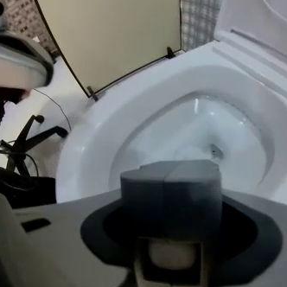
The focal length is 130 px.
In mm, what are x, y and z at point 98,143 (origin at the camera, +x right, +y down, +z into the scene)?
(-74, 2, 218)

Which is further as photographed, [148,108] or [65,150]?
[148,108]

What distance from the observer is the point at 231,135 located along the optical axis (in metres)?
0.316

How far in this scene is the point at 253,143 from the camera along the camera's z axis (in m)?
0.258

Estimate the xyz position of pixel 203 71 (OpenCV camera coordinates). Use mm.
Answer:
(130, -163, 243)

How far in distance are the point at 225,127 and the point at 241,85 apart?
138 mm

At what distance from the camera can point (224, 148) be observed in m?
0.364

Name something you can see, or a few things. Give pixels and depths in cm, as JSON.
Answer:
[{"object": "bowl", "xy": [99, 128], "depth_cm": 21.6}]

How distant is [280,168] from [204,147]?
296mm

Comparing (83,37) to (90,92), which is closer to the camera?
(83,37)

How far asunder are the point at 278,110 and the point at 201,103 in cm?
20.4

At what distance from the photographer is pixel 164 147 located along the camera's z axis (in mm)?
360

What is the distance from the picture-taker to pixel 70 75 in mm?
838

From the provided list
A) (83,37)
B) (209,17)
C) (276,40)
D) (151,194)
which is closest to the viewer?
(151,194)

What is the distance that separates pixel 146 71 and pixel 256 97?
0.819ft

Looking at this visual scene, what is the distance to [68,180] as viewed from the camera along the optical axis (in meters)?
0.187

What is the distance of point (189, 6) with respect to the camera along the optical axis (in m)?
0.547

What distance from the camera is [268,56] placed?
0.508 feet
